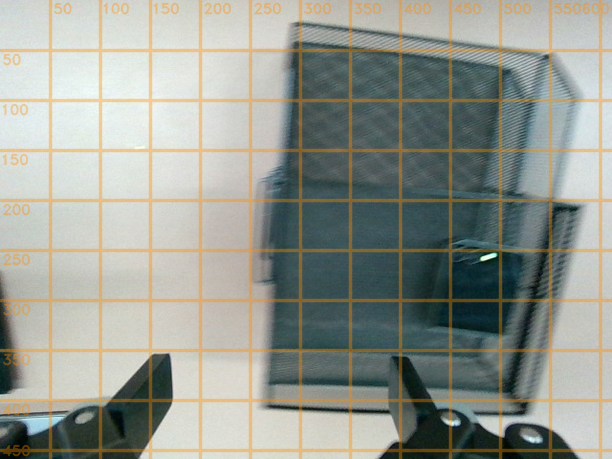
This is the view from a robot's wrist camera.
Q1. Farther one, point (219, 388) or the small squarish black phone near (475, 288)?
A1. Point (219, 388).

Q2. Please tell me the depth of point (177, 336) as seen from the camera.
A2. 46.3 cm.

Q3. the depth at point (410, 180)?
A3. 43.6 cm.

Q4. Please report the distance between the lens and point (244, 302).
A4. 45.8 cm.

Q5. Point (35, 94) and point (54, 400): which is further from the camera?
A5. Point (54, 400).

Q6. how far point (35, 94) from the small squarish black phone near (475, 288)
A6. 48.3 cm.

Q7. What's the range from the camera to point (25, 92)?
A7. 39.1 cm.

